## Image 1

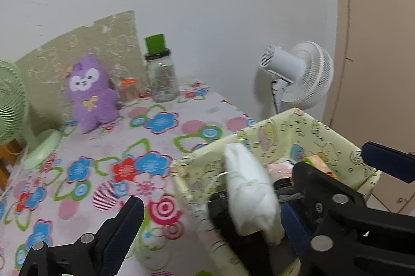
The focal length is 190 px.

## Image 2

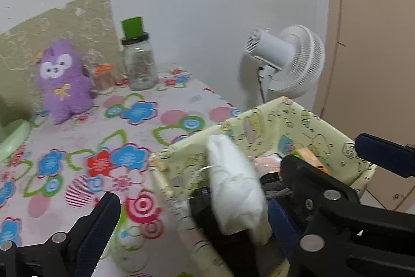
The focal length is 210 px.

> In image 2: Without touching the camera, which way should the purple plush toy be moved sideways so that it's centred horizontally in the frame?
right
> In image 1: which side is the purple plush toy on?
left
